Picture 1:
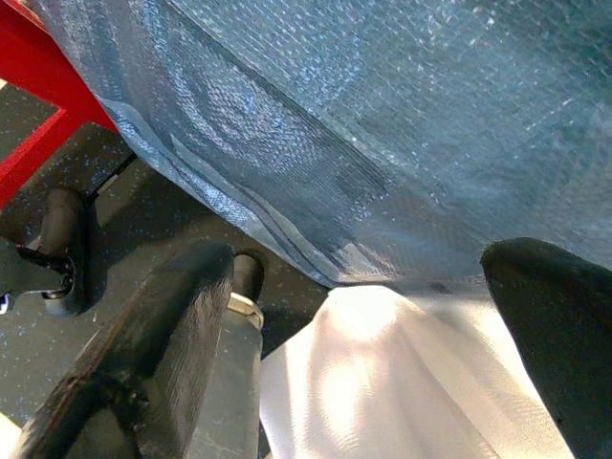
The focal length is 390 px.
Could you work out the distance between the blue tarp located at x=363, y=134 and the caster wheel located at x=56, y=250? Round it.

about 60 cm

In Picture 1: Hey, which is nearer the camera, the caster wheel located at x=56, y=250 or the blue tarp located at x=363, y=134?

the blue tarp

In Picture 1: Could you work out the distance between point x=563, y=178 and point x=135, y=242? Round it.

about 61 cm

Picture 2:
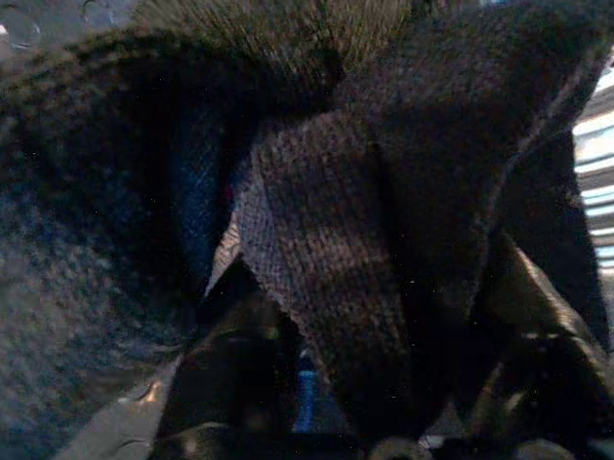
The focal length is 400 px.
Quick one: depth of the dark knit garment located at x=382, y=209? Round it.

about 5 cm

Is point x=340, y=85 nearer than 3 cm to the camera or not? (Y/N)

N

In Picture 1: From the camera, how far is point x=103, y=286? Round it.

about 61 cm

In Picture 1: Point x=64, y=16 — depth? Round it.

about 22 cm

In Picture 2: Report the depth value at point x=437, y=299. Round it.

about 6 cm

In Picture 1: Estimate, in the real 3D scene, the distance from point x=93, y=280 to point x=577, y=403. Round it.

about 67 cm

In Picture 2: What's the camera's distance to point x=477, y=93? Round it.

about 5 cm

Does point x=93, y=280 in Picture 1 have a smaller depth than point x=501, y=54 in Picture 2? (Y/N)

N

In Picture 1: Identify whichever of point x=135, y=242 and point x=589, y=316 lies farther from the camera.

point x=135, y=242

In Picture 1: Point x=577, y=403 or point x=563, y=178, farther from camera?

point x=563, y=178

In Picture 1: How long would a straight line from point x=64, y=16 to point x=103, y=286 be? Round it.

about 49 cm

